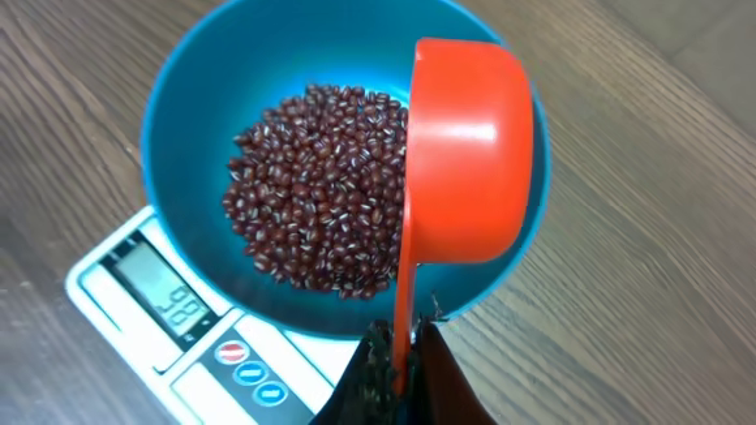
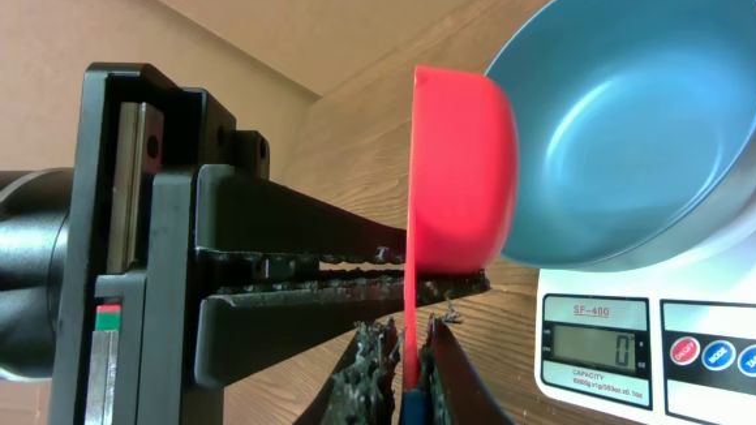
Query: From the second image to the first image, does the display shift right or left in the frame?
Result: left
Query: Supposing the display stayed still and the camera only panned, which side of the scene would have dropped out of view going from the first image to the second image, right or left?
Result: right
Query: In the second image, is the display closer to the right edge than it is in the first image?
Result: yes
